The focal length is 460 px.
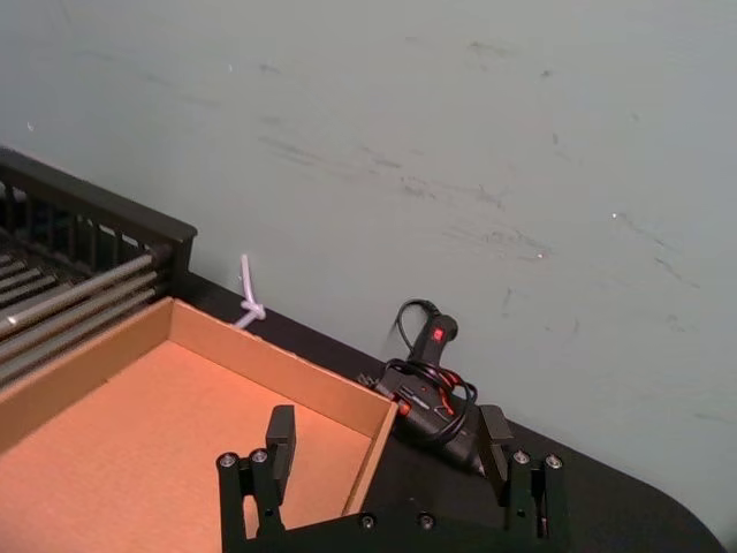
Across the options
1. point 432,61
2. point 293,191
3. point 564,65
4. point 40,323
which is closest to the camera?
point 40,323

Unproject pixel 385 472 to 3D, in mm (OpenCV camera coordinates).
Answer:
(10, 135, 323)

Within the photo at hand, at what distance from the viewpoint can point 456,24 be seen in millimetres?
334

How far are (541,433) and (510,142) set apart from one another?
268mm

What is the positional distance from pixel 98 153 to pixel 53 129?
6.4 centimetres

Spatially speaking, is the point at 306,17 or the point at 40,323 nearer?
the point at 40,323

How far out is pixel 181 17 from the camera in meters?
0.399

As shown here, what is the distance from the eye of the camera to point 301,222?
0.428 meters

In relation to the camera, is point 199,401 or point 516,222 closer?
point 199,401

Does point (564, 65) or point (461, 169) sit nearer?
point (564, 65)

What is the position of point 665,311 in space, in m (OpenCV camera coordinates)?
(0.234, 0.023, 0.359)

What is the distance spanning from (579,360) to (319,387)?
0.226 metres

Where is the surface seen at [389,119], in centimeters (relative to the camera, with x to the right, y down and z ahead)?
(1.5, -13.5, 37.1)

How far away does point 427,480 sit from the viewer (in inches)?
12.91

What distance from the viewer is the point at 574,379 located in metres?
0.401

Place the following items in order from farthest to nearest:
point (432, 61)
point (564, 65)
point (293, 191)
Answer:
point (293, 191), point (432, 61), point (564, 65)

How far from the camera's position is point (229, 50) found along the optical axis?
0.394m

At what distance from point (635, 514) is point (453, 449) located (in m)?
0.163

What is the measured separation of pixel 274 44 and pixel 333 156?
0.104 m

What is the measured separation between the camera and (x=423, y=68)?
0.351 metres

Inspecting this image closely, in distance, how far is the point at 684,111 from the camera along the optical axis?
0.310 m

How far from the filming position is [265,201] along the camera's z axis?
0.432 m

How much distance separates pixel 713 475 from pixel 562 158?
0.307 metres
